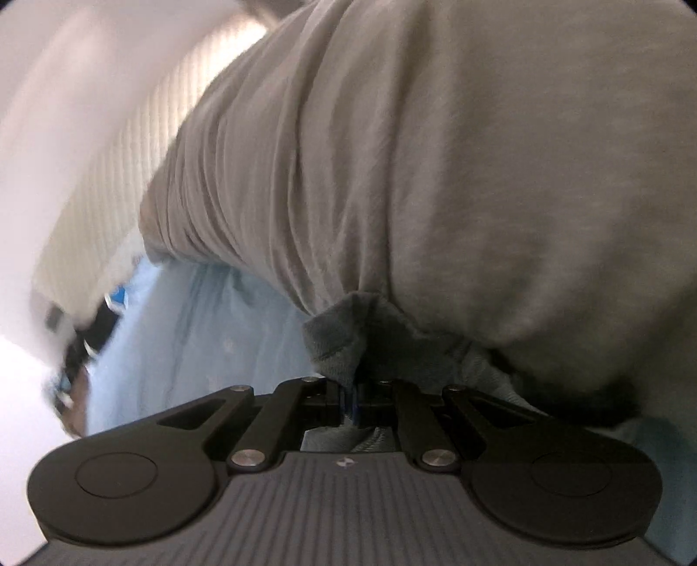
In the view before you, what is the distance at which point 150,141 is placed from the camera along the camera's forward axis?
117.5 centimetres

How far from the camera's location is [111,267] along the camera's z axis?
1.253 m

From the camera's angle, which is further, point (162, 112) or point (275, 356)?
point (162, 112)

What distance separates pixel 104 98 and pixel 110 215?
23.18 inches

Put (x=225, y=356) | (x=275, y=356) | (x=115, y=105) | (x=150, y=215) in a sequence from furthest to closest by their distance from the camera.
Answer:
1. (x=115, y=105)
2. (x=150, y=215)
3. (x=225, y=356)
4. (x=275, y=356)

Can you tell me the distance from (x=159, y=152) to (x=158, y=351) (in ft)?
3.651

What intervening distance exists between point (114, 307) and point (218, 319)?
1.017 metres

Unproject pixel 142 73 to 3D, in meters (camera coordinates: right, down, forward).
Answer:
(-0.957, -1.010, 1.094)

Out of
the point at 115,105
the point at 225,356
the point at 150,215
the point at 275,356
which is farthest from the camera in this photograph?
the point at 115,105

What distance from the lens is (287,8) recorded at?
124.5 centimetres

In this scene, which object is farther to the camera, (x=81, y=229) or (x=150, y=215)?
(x=81, y=229)

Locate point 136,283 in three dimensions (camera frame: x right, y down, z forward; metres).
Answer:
(-0.810, -0.010, 1.099)

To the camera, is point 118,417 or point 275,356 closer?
point 275,356

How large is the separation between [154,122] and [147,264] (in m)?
0.659

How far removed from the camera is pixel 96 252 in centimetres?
119.4

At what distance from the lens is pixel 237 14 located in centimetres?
115.9

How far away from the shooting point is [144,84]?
112.4cm

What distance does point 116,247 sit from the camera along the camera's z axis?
4.066 feet

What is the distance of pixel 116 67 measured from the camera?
1.008m

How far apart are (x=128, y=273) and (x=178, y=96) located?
85.6cm

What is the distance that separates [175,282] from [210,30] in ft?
4.594

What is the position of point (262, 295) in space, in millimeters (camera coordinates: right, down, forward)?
(-89, 10, 354)

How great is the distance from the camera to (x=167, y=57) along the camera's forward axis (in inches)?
44.16
